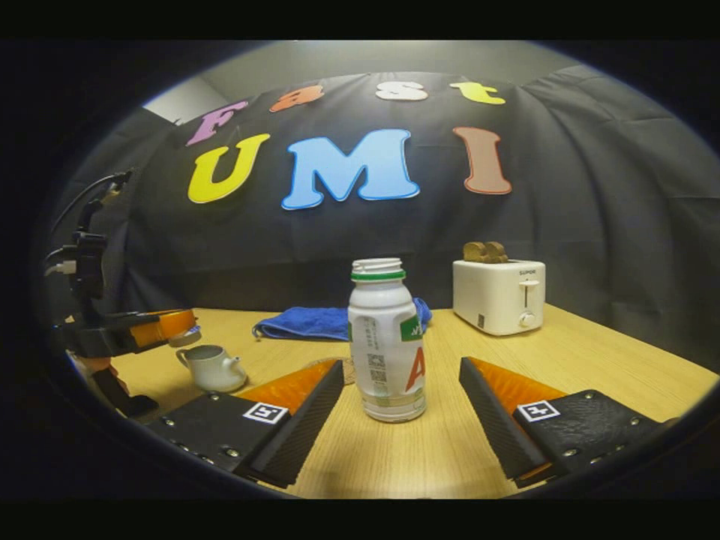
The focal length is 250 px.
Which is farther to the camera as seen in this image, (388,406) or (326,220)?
(326,220)

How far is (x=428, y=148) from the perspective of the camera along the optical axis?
56.5 cm

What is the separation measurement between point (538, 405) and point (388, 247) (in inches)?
21.30

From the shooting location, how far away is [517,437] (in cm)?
4.9

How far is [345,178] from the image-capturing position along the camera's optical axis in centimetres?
60.3

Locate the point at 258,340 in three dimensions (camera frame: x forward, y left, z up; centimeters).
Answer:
(42.1, 19.6, -14.4)

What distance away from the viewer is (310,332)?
0.42 metres

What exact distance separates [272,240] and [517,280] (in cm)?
58.8

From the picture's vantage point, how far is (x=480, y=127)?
541 mm

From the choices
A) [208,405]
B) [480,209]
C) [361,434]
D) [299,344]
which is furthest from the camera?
[480,209]

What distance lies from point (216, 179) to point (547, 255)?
105.4 centimetres

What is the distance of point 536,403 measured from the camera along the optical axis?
6.2 centimetres

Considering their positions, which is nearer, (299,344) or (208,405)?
(208,405)

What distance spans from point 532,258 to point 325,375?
628 mm

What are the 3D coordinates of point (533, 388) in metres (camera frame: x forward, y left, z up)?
(0.081, -0.079, -0.061)

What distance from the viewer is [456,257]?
1.841 feet

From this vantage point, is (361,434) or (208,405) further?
(361,434)

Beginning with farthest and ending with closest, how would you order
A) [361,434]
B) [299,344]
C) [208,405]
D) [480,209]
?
[480,209] → [299,344] → [361,434] → [208,405]

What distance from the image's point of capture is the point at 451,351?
12.40 inches

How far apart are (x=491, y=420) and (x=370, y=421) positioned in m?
0.14

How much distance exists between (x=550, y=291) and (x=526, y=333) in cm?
30.1

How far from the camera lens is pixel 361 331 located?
0.527 feet

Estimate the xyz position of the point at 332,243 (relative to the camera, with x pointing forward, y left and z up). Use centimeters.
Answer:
(61.3, 6.9, 7.7)
